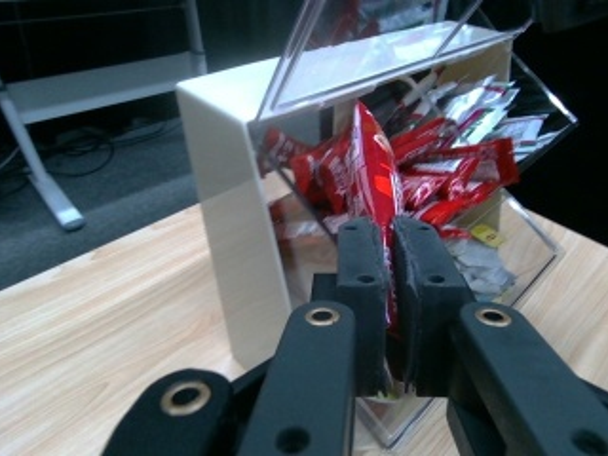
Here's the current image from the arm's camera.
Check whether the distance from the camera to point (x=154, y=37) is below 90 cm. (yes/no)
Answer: no
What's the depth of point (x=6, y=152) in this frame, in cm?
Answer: 173.1 cm
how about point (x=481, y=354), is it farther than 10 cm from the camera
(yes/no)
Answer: no
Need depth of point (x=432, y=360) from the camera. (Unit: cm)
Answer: 7.7 cm
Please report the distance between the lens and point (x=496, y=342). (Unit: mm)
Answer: 60 mm
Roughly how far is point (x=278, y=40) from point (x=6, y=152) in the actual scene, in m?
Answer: 1.381 m
